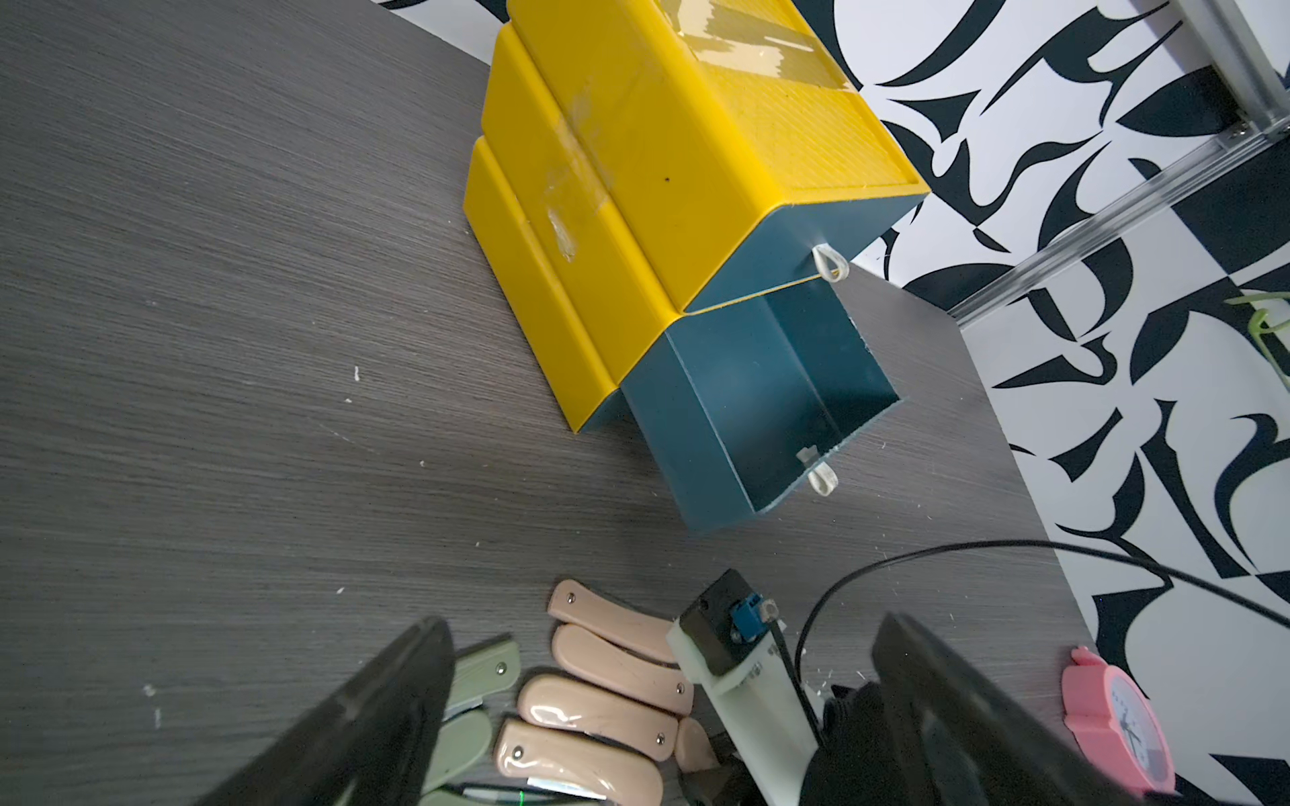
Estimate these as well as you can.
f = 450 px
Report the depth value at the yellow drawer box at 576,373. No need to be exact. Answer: about 31 cm
